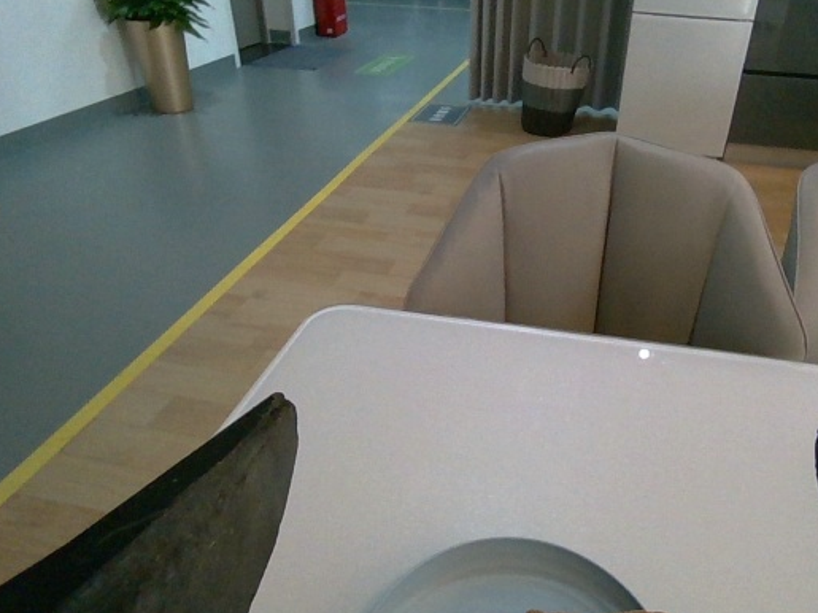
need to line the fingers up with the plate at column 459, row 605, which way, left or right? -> Left
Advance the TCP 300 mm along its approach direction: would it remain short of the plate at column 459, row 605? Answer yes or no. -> No
